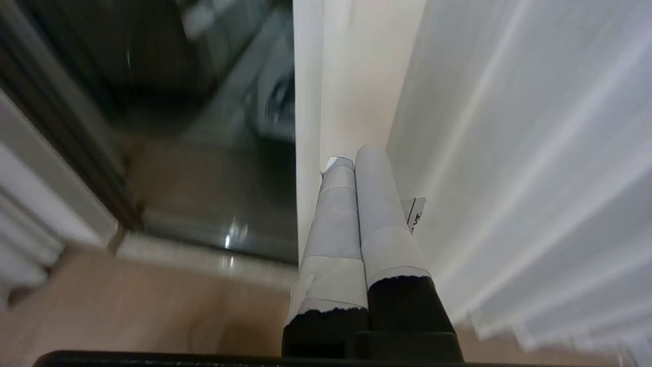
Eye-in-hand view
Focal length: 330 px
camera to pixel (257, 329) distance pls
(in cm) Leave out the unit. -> 115.2
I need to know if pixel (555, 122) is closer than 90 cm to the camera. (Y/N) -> Y
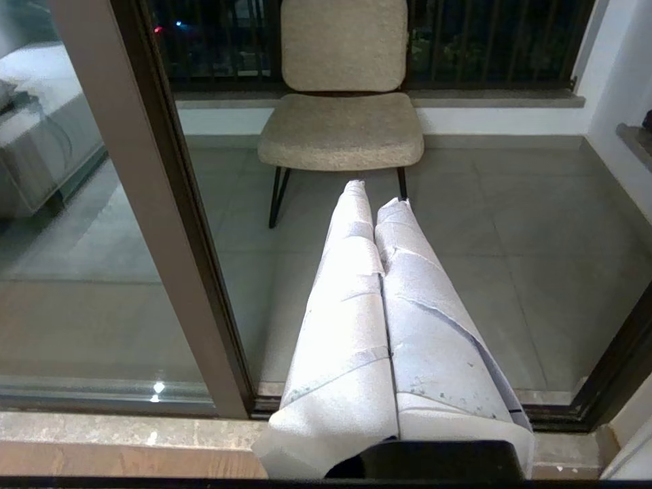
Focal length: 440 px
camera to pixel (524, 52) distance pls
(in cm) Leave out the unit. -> 218.8
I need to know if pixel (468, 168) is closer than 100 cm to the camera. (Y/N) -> N
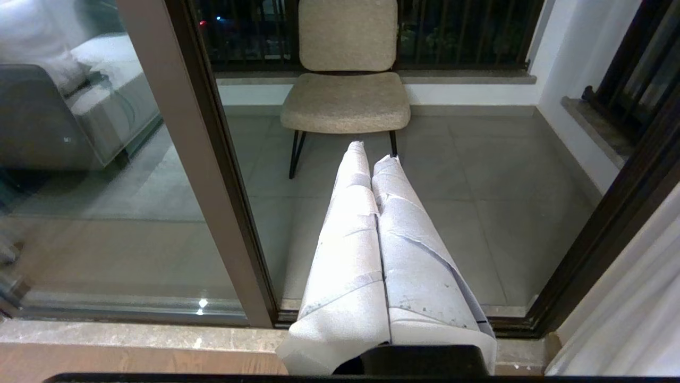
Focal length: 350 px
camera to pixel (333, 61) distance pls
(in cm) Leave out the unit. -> 201.1
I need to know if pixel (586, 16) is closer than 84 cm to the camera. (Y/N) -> N
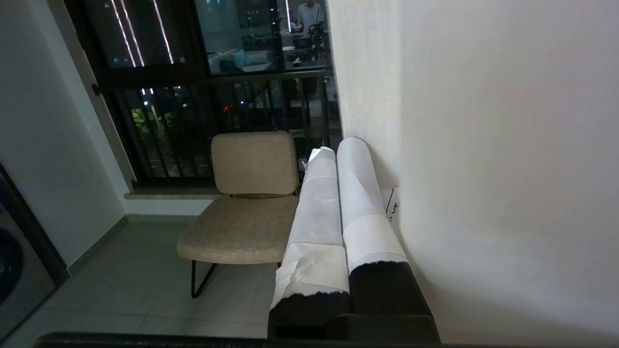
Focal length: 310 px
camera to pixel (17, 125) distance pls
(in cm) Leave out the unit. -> 176.8
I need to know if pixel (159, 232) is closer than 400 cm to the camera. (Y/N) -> Y
